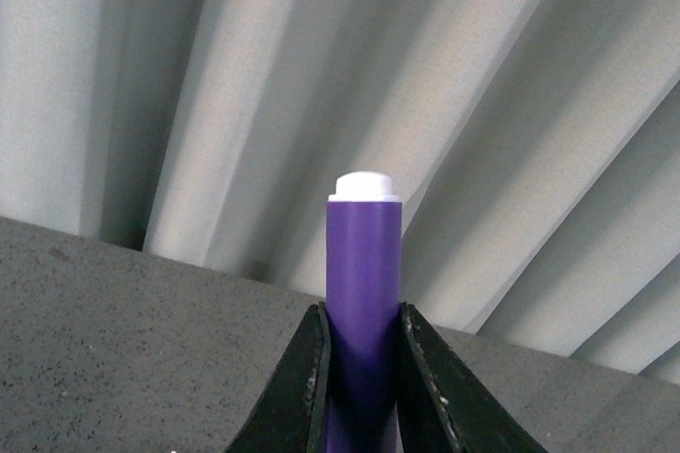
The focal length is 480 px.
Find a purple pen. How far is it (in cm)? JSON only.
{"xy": [363, 207], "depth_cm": 8.8}
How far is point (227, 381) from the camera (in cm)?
30.8
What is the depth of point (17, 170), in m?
0.335
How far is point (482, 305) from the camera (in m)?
0.448
